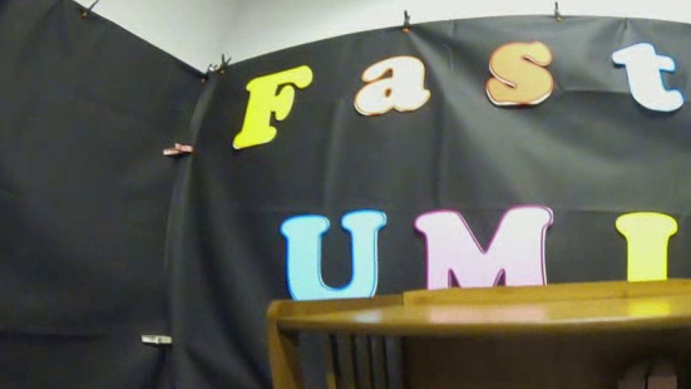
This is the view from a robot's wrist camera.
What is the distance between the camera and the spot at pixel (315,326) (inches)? 14.0 inches
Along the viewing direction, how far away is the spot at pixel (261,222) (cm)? 119.7 centimetres
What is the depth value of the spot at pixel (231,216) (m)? 1.252 metres
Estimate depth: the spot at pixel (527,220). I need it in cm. 88.1 centimetres
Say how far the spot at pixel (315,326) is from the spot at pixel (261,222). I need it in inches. 34.3 inches
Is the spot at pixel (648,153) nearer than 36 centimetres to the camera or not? no
